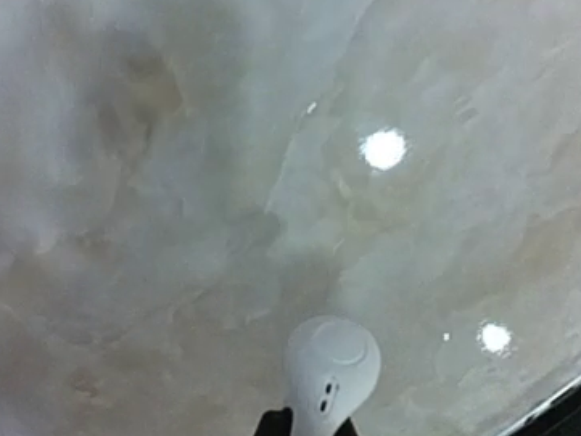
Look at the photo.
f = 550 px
The camera is separated from the point at (x=248, y=235) by 0.172 meters.
The direct distance between the point at (x=60, y=346) and the point at (x=375, y=290) works out to 0.113 meters.
Of the two, the point at (x=527, y=330) and the point at (x=319, y=341), the one nearest the camera is the point at (x=319, y=341).
The depth at the point at (x=161, y=208) is 0.162 meters.
